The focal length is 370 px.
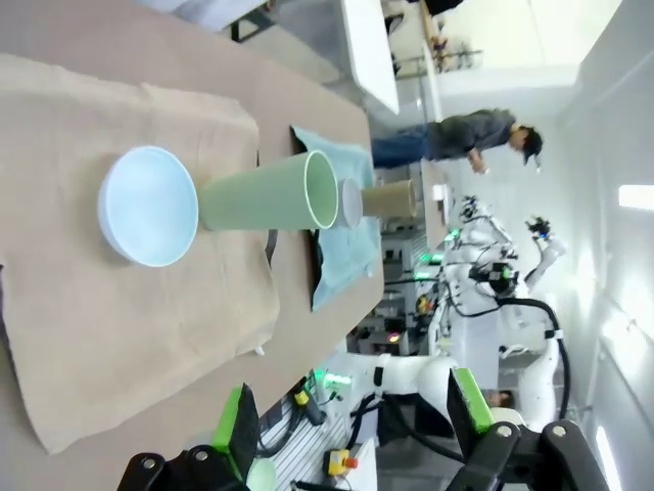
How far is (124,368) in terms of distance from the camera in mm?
340

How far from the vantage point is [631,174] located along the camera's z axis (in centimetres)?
324.1

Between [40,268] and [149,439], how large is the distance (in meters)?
0.24

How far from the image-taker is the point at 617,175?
3.57m

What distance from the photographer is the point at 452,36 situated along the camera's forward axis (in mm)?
4301

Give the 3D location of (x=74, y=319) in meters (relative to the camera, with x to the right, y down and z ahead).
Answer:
(-0.229, 0.062, 0.289)

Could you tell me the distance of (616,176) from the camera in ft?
11.83

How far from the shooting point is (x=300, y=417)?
41.66 inches

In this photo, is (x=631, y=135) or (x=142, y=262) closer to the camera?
(x=142, y=262)

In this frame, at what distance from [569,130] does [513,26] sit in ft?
5.67

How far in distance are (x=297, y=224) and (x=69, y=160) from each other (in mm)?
258

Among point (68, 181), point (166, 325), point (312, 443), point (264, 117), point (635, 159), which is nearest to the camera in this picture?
point (68, 181)

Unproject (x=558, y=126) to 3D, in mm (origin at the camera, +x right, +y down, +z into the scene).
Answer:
(3489, -1860, 4418)

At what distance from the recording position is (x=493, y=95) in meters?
4.55

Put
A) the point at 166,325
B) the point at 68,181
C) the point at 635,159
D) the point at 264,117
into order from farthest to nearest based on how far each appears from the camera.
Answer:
the point at 635,159 > the point at 264,117 > the point at 166,325 > the point at 68,181

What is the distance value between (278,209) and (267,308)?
270 millimetres

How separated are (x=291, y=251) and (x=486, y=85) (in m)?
5.04

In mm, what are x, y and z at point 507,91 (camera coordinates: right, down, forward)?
(2659, -2297, 4452)

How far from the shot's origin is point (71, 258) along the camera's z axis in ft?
0.96

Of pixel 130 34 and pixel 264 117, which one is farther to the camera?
pixel 264 117

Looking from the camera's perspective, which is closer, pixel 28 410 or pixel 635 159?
pixel 28 410

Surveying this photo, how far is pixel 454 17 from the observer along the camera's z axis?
13.703 ft

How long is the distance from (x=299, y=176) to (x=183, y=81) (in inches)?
9.57
